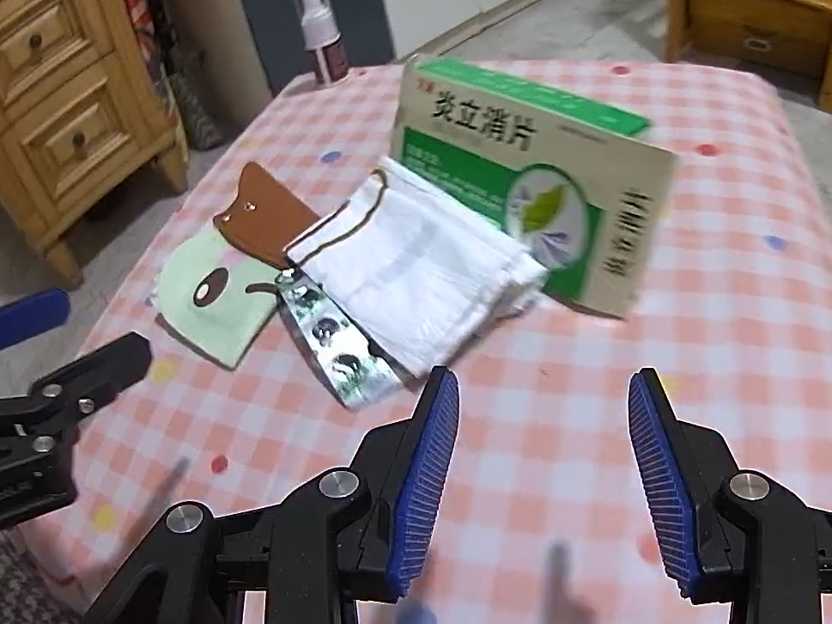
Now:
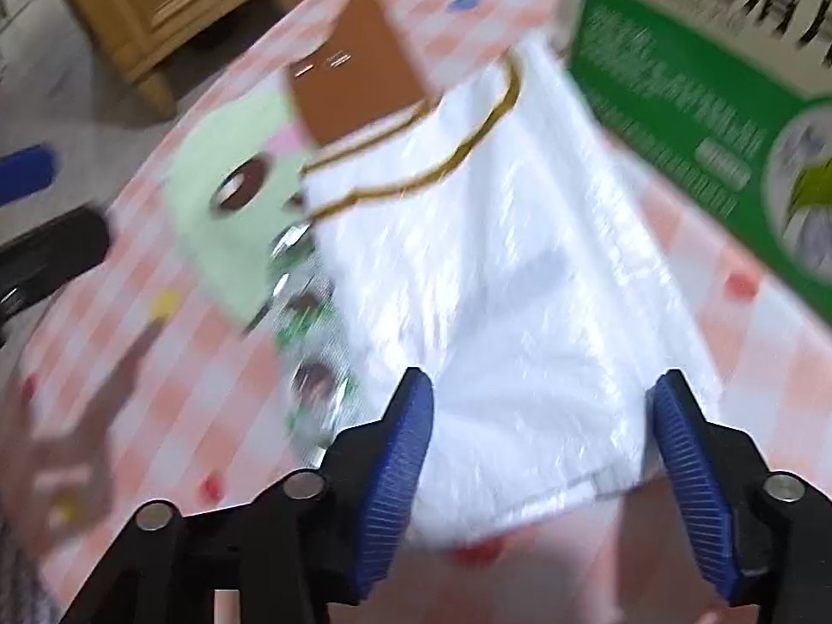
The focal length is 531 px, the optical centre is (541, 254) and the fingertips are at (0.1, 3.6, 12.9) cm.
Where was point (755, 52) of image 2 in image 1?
[489, 153]
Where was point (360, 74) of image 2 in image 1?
[270, 213]
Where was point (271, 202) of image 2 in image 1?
[235, 291]
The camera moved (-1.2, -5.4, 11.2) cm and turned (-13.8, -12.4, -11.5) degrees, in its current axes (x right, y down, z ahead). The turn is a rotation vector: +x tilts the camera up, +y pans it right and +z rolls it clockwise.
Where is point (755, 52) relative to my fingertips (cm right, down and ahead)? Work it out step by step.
Same point in image 1: (489, 153)
Lens distortion: too large to triangulate
Depth by eye: about 12.4 cm
Right of the camera: about 5.6 cm
Down from the camera: about -5.3 cm
Offset = (right, down, depth) - fingertips = (5.6, -5.3, 12.4) - (0.1, 3.6, 12.9) = (5.5, -8.9, -0.5) cm
Would closing now pinch that exact spot? no
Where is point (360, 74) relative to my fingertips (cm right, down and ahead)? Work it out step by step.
Same point in image 1: (270, 213)
Lens distortion: too large to triangulate
Depth by eye: about 19.2 cm
Right of the camera: about -7.1 cm
Down from the camera: about -7.1 cm
Offset = (right, down, depth) - fingertips = (-7.1, -7.1, 19.2) - (0.1, 3.6, 12.9) = (-7.2, -10.7, 6.3) cm
Would closing now pinch that exact spot? no
